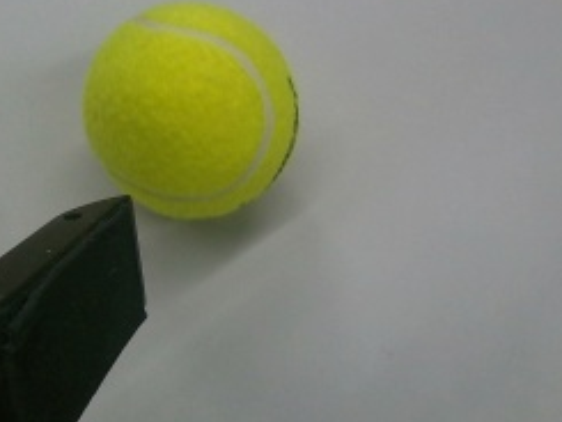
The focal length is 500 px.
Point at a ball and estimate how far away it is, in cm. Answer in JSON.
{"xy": [189, 108], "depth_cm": 13.0}
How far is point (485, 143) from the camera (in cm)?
23.9
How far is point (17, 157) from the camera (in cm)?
17.4
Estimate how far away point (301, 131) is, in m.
0.212
